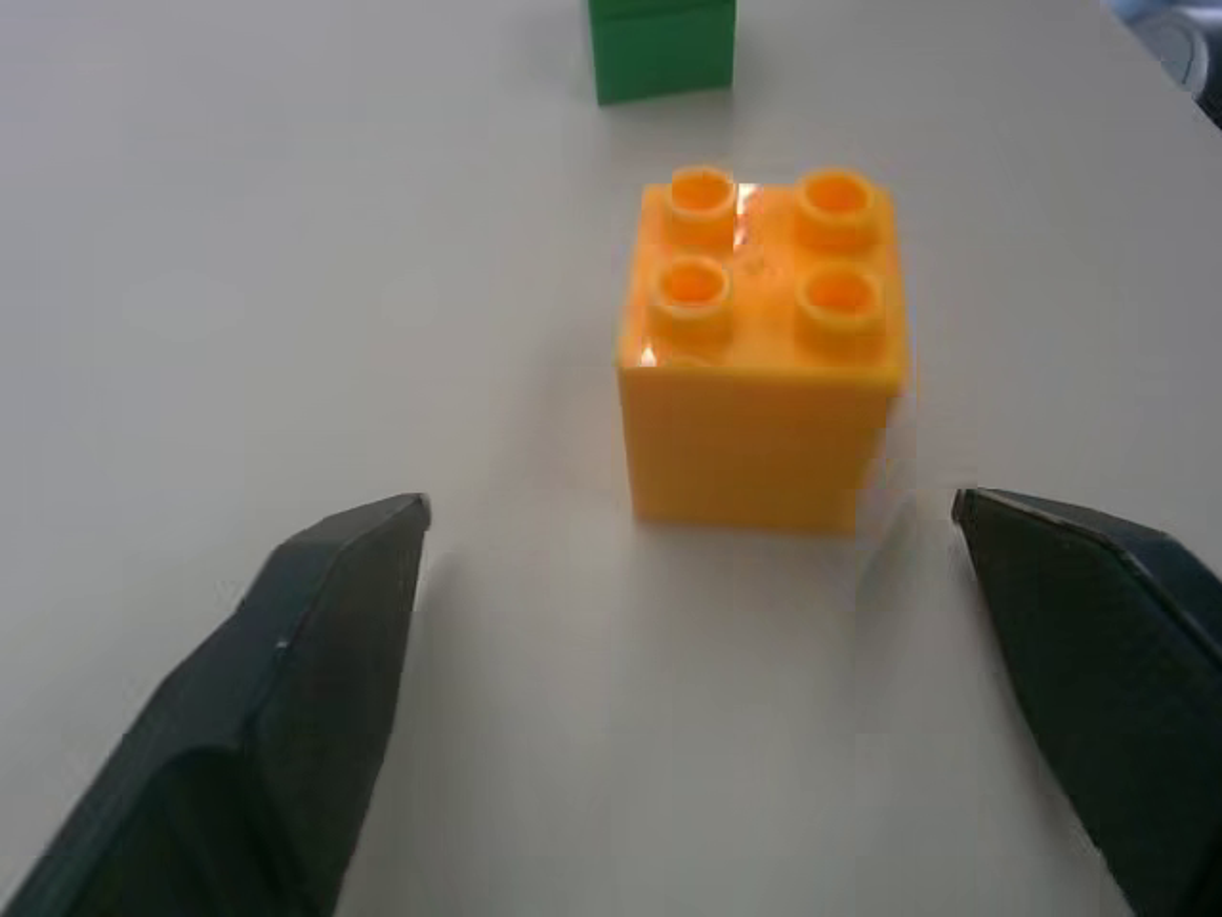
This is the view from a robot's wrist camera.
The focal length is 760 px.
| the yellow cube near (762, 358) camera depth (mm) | 83 |
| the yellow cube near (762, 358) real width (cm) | 3.2 |
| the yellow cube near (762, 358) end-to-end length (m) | 0.047 |
